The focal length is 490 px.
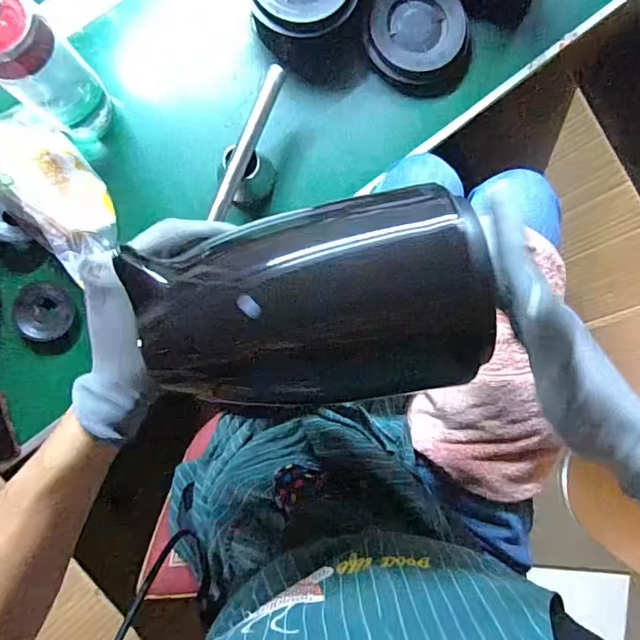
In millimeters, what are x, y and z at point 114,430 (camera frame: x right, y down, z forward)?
(-128, 68, 320)

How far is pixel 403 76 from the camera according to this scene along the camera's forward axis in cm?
54.8

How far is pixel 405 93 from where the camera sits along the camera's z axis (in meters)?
0.561

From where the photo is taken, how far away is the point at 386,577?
333 mm

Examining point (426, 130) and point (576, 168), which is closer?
point (426, 130)

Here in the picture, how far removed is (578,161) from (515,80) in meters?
0.151

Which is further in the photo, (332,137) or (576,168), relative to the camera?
(576,168)

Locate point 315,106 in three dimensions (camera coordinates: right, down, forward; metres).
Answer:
(-0.004, -0.245, 0.554)

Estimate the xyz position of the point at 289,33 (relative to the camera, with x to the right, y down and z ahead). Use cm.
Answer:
(-3.0, -30.3, 50.9)

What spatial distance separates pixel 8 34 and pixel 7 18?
1.2 centimetres

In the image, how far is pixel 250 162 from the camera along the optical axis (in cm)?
50.4

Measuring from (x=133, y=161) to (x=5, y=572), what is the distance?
16.17 inches

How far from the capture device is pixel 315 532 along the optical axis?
44.1cm

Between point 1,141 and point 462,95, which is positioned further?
point 462,95

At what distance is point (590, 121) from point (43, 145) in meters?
0.657

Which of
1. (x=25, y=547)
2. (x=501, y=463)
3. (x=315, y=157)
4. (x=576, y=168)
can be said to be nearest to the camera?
(x=25, y=547)

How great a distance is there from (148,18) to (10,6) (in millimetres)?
211

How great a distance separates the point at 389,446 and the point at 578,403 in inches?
10.29

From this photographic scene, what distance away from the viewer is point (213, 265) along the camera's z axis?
318 millimetres

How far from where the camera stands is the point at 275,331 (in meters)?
0.357

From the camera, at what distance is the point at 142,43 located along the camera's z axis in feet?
1.848

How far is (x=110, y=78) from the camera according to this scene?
55.6cm

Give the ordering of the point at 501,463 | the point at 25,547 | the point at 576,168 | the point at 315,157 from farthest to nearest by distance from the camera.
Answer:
the point at 576,168 → the point at 315,157 → the point at 501,463 → the point at 25,547
